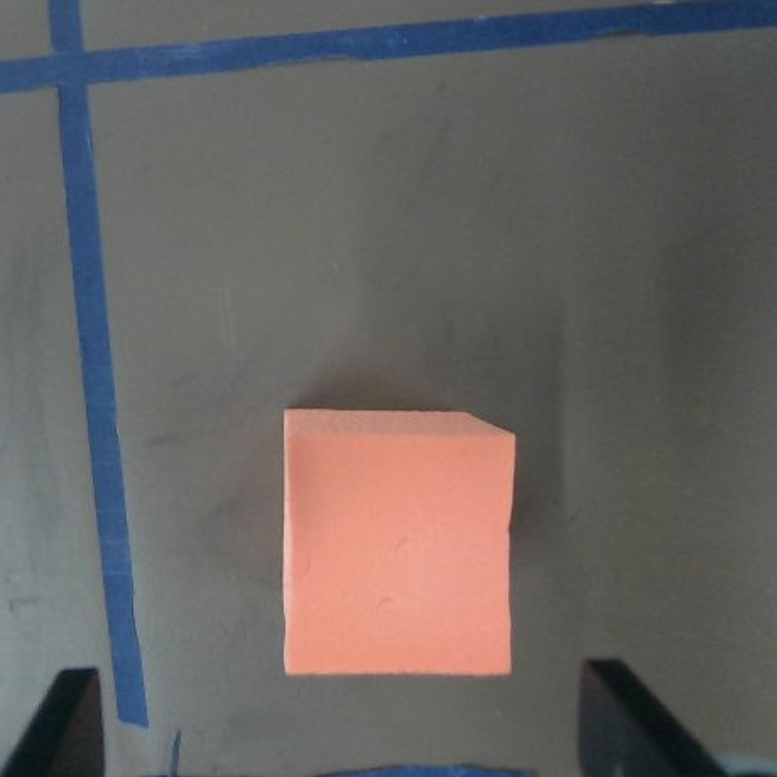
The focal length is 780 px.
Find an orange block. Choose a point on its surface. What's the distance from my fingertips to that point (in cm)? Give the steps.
Where the fingertips would meet: pixel (335, 682), depth ≈ 16.0 cm
Orange block: pixel (396, 581), depth ≈ 20.0 cm
Ahead = object depth - fingertip depth = 20.0 - 16.0 = 4.0 cm
Right of the fingertips ≈ 1.8 cm
Down from the fingertips ≈ -1.1 cm
Distance = sqrt(ahead^2 + right^2 + down^2) = sqrt(4.0^2 + 1.8^2 + (-1.1)^2) = 4.5 cm
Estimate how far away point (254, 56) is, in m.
0.241
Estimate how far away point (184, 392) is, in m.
0.253
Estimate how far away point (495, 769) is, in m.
0.266
